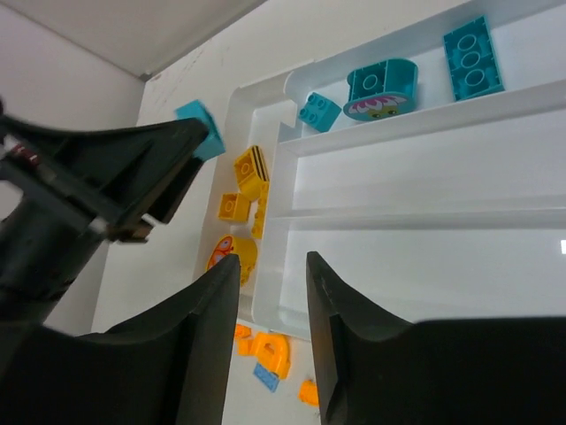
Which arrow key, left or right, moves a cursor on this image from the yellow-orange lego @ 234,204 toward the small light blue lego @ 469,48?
Right.

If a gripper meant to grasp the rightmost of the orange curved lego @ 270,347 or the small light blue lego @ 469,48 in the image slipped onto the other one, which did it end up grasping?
The orange curved lego.

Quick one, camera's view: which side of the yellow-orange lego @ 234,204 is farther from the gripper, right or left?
Left.

